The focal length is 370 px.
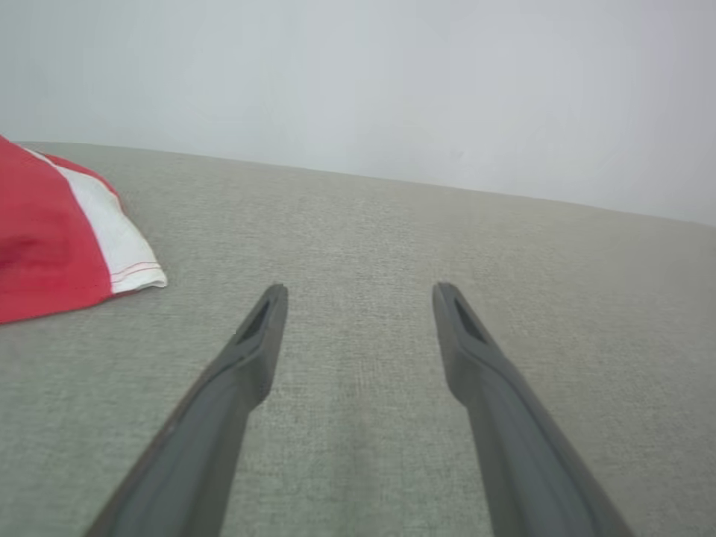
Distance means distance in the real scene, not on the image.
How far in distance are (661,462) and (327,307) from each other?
0.197 meters

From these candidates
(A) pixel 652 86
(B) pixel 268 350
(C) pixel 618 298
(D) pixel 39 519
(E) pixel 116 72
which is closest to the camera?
(B) pixel 268 350

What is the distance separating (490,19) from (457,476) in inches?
22.02

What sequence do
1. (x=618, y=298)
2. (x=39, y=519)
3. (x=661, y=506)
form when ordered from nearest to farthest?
(x=39, y=519) → (x=661, y=506) → (x=618, y=298)

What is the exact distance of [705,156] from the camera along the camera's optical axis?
64.3 centimetres

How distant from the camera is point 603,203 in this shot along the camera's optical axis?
67.8cm

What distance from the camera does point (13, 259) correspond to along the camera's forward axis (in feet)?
0.576

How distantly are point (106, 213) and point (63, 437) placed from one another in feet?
0.420

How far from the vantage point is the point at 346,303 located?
0.220 metres

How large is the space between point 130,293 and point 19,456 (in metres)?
0.090

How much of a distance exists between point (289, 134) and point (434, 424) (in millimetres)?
485

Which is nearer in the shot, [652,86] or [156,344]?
[156,344]

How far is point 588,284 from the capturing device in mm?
288

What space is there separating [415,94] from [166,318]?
0.481 meters

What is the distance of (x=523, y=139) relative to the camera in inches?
23.32

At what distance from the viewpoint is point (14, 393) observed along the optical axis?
14.8cm

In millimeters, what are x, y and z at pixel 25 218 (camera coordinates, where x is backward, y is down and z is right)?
(-180, -26, -172)

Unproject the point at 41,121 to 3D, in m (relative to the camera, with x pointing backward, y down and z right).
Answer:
(-0.492, -0.208, -0.444)

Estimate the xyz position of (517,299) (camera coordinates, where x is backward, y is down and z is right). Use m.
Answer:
(-0.254, 0.022, 0.112)

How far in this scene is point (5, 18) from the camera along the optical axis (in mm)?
422

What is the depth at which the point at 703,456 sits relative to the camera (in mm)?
183

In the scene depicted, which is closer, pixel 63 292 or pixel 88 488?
pixel 88 488

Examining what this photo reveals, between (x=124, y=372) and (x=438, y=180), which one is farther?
(x=438, y=180)
